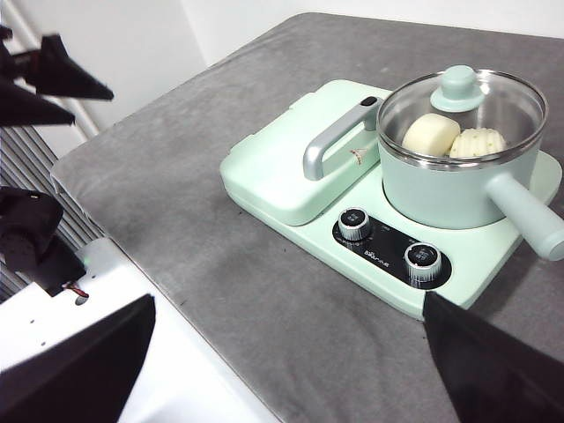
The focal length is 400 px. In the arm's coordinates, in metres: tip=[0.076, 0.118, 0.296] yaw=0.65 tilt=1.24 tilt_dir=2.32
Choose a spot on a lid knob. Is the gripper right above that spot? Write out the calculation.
Lid knob: pixel (459, 92)
Spot straight below the gripper: below the picture
Error right in the picture ≈ 0.134 m
Error up in the picture ≈ 0.275 m
Picture right, in the arm's axes = (cos(yaw), sin(yaw)) = (cos(0.65), sin(0.65)) = (0.796, 0.605)
Picture up, in the arm's axes = (-sin(yaw), cos(yaw)) = (-0.605, 0.796)
Move = error right * picture right + error up * picture up = 0.134 * (0.796, 0.605) + 0.275 * (-0.605, 0.796) = (-0.060, 0.300) m
Target = tip + move = (0.076, 0.118) + (-0.060, 0.300) = (0.016, 0.418) m
Length of the move = sqrt((-0.060)^2 + 0.300^2) = 0.306 m
Lined up (within 0.02 m)? 0.306 >= 0.02, so no
